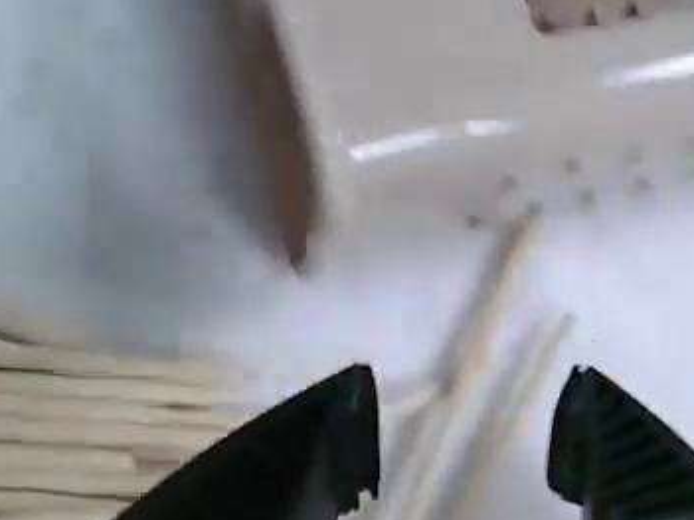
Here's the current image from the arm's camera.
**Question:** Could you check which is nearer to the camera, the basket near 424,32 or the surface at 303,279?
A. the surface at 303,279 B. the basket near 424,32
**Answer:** B

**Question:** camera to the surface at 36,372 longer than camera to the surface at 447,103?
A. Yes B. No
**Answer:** A

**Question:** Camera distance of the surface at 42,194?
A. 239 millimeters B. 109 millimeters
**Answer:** A

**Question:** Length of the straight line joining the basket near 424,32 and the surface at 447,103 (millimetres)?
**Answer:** 16 millimeters

